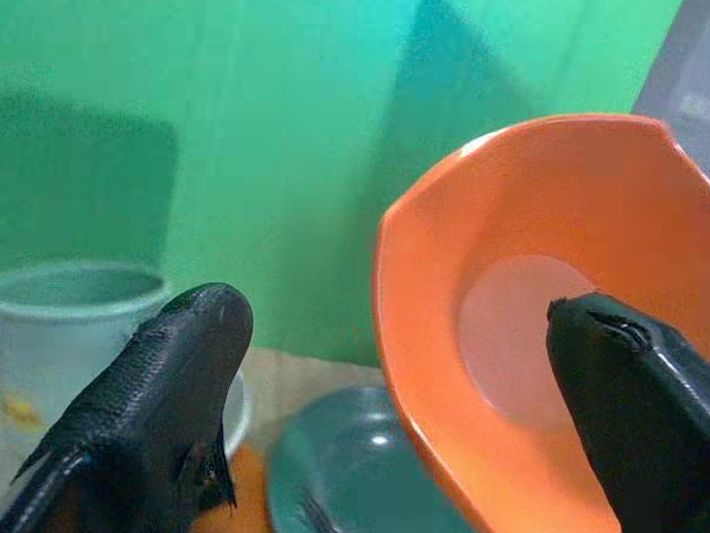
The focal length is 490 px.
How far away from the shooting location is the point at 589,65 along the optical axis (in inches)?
16.73

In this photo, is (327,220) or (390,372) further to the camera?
(327,220)

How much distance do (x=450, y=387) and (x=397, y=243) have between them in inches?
2.85

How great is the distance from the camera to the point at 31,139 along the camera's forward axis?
364 mm

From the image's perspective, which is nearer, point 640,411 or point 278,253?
point 640,411

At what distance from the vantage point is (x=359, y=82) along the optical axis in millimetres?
395

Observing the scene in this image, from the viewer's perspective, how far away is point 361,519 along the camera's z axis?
28.6 centimetres

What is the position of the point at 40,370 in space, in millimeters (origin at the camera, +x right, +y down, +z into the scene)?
(-145, 48, 223)

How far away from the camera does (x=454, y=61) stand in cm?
40.3

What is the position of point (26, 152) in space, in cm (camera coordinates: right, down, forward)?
(-24.7, -8.6, 36.6)

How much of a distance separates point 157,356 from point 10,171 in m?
0.390

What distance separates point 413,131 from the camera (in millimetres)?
417

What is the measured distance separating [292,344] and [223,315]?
0.386 metres

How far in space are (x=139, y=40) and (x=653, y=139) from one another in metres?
0.341

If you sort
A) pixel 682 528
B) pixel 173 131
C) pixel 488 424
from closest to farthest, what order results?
pixel 682 528 < pixel 488 424 < pixel 173 131

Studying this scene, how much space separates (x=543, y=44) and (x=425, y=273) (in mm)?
298

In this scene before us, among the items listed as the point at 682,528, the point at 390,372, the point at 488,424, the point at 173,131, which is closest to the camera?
the point at 682,528

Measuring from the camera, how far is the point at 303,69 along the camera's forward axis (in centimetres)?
38.3

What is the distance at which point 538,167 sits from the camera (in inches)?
9.17

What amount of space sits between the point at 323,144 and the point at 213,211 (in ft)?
0.356

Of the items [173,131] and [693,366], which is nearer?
[693,366]

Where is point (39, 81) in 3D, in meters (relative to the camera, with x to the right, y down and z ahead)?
(-0.228, -0.134, 0.352)

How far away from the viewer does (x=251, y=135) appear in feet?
1.289
